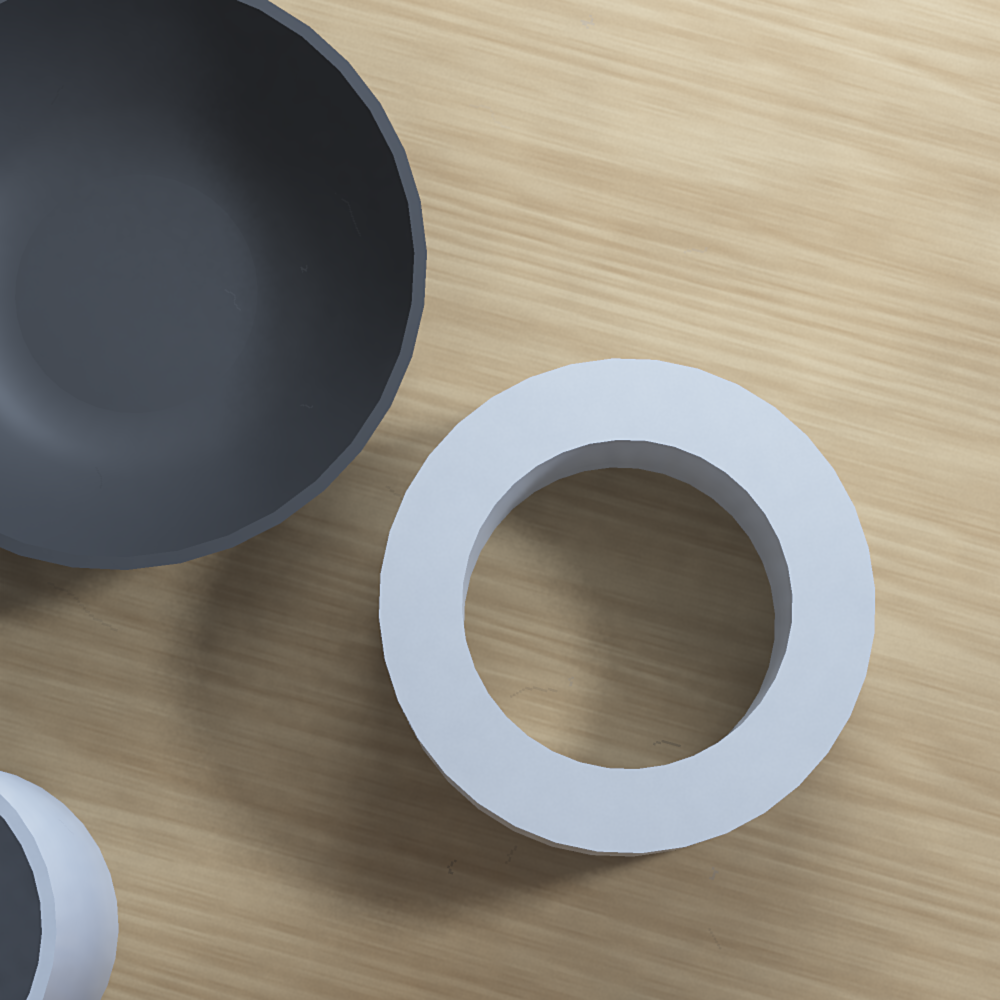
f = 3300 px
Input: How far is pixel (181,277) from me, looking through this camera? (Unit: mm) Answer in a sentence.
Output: The distance between the lens and pixel (181,277) is 812 mm.
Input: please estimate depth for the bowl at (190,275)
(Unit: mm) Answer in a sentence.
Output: The bowl at (190,275) appears at a camera distance of 812 mm.
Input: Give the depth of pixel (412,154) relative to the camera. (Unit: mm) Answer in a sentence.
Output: Pixel (412,154) has a depth from the camera of 820 mm.
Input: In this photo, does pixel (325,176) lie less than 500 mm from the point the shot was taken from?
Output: no
